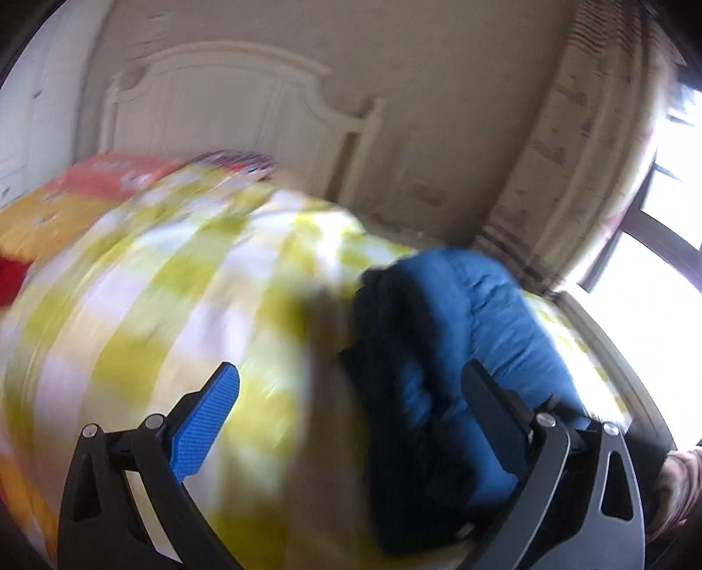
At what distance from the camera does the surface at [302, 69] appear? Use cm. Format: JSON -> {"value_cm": 91.6}
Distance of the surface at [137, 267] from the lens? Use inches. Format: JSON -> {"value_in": 9.6}
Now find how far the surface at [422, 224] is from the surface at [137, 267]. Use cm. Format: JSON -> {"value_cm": 134.9}
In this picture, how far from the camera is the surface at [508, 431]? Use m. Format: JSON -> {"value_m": 0.069}
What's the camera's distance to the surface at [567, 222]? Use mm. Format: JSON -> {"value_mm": 763}
